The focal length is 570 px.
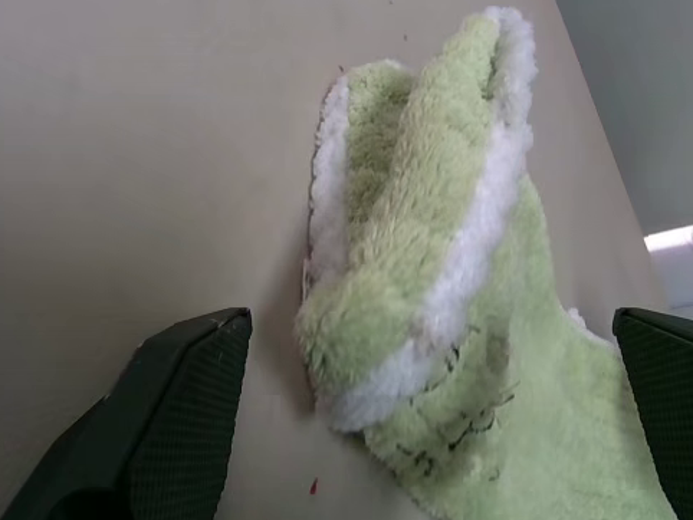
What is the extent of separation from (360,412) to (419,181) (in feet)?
0.140

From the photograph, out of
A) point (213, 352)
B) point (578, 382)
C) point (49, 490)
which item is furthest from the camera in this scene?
point (578, 382)

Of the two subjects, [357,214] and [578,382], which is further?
[578,382]

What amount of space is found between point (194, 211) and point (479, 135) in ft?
0.174

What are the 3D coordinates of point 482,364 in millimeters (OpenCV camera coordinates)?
(30, 23, 122)

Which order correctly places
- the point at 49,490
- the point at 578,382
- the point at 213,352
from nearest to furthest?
the point at 49,490, the point at 213,352, the point at 578,382

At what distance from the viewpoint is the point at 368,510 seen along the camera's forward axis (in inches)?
4.58

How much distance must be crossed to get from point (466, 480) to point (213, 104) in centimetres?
9.9

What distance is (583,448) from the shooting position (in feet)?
0.586

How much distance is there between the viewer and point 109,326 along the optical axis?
0.084 m

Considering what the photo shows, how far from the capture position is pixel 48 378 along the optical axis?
0.075 metres

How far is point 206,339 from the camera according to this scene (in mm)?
79

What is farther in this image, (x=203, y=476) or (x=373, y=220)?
(x=373, y=220)

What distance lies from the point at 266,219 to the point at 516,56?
0.059 m

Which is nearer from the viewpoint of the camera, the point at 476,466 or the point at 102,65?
the point at 102,65

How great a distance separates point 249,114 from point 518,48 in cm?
5.5

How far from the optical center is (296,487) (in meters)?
0.101

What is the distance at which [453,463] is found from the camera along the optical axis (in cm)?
12.5

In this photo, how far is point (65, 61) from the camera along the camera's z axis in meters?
0.088

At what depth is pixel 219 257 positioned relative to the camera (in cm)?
10.1

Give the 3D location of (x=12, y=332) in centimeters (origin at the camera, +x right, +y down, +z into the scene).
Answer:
(-4.3, 0.9, 7.3)

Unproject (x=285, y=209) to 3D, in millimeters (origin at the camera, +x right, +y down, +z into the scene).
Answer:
(-12, -10, 118)
